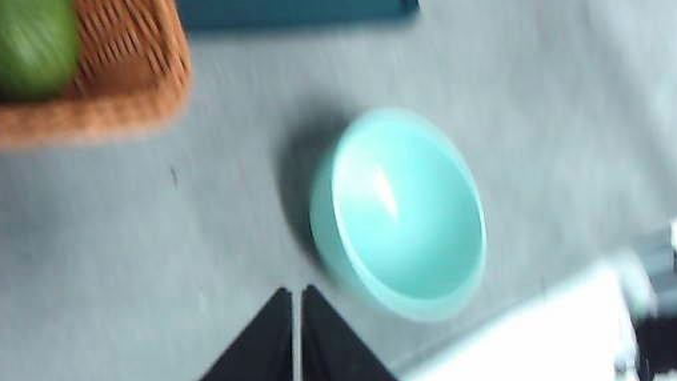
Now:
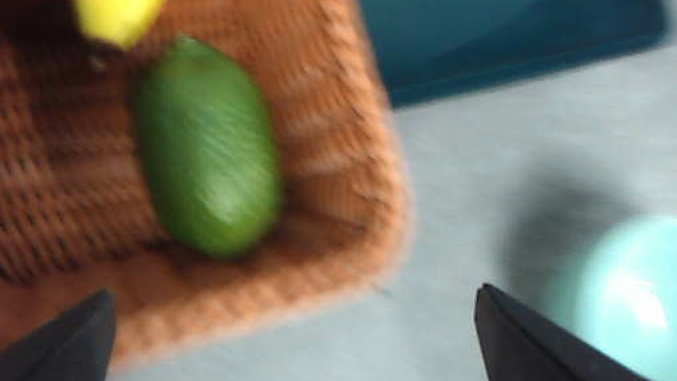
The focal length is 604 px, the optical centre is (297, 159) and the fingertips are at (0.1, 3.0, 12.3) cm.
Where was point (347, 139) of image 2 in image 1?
[143, 17]
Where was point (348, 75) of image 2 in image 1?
out of view
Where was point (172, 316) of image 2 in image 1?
out of view
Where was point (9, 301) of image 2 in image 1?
out of view
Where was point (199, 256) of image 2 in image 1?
out of view
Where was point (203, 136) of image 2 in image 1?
out of view
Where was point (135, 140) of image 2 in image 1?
out of view
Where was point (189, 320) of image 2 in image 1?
out of view
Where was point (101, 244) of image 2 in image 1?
out of view
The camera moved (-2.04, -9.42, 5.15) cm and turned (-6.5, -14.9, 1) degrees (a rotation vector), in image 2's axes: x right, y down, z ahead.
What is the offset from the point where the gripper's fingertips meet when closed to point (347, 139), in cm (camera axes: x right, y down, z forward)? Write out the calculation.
In image 1: (143, 17)
Lens distortion: small
Without the rotation = (143, 17) rotated by (6.5, 14.9, -1) degrees = (298, -51)
Shift in y = -51 − 139 = -190 px
Pixels from centre = -51 − 159 = -210 px
Depth = (focal length × move down − pixels from centre × move ahead) / shift = (604 × (-9.42) − (-210) × 5.15) / (-190) = (-5689.68 − (-1081.5)) / (-190) = -4608.18 / (-190) = 24.3 cm
Right of the camera = (x − centre x) × depth / focal length = (347 − 297) × 24.3 / 604 = 2.0 cm
Down from the camera = (y − centre y) × depth / focal length = (139 − 159) × 24.3 / 604 = -0.8 cm
Offset = (right, down, depth) − fingertips = (2.0, -0.8, 24.3) − (0.1, 3.0, 12.3) = (1.9, -3.8, 12.0) cm
If I closed now, would that point be between the fingertips? no
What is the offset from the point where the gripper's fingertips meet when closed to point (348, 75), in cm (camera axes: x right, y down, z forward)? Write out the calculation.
In image 1: out of view, so can't triangulate
Depth ≈ 24.6 cm
Right of the camera = (x − centre x) × depth / focal length = (348 − 297) × 24.6 / 604 = 2.1 cm
Down from the camera = (y − centre y) × depth / focal length = (75 − 159) × 24.6 / 604 = -3.4 cm
Offset = (right, down, depth) − fingertips = (2.1, -3.4, 24.6) − (0.1, 3.0, 12.3) = (2.0, -6.4, 12.3) cm
If I closed now, would that point be between the fingertips? no
